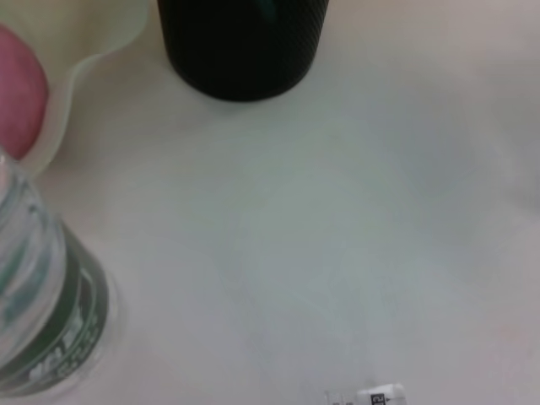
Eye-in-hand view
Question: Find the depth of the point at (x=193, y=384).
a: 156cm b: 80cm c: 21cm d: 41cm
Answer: c: 21cm

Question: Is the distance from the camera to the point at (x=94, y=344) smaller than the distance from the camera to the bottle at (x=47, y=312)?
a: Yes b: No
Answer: b: No

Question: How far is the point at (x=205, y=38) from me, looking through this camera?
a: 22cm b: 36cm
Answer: a: 22cm

